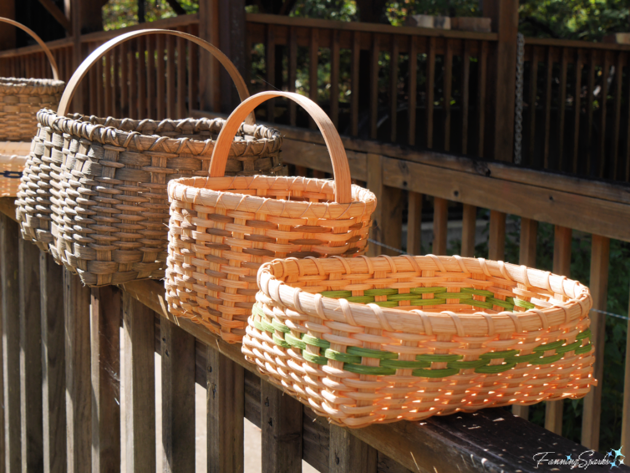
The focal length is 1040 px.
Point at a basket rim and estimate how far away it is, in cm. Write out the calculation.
Location: (418, 315)
Edge pixels: (259, 287), (592, 305)
Size in the image = sqrt((592 - 259)^2 + (305 - 287)^2) = 333 px
Physical size: about 34.5 cm
Depth = focal length * physical size / size in the image = 1040 * 34.5 / 333 = 107.7 cm
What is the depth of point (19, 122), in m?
2.655
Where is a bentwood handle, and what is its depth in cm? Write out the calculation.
Location: (138, 34)
Edge pixels: (77, 68), (231, 62)
Size in the image = sqrt((231 - 77)^2 + (68 - 62)^2) = 154 px
Physical size: about 26.2 cm
Depth = focal length * physical size / size in the image = 1040 * 26.2 / 154 = 176.9 cm
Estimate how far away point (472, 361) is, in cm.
106.3
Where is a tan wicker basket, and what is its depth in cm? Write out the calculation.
Location: (419, 335)
Edge pixels: (247, 333), (590, 342)
Size in the image = sqrt((590 - 247)^2 + (342 - 333)^2) = 343 px
Physical size: about 36.2 cm
Depth = focal length * physical size / size in the image = 1040 * 36.2 / 343 = 109.8 cm
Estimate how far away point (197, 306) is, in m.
1.372
